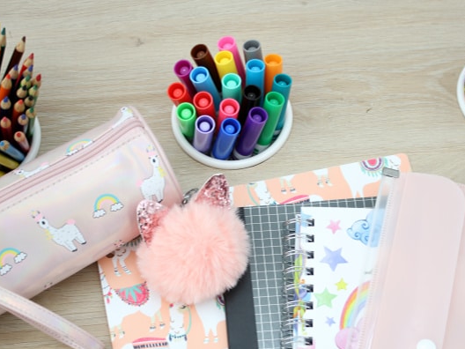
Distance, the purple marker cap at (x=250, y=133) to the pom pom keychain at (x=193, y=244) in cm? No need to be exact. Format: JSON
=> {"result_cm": 10}
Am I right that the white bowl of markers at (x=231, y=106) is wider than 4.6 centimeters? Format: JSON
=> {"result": true}
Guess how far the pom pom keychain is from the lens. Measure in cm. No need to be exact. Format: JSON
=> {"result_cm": 66}
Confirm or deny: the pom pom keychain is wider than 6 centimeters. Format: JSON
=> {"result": true}
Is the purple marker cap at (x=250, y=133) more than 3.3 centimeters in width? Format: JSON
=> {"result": false}
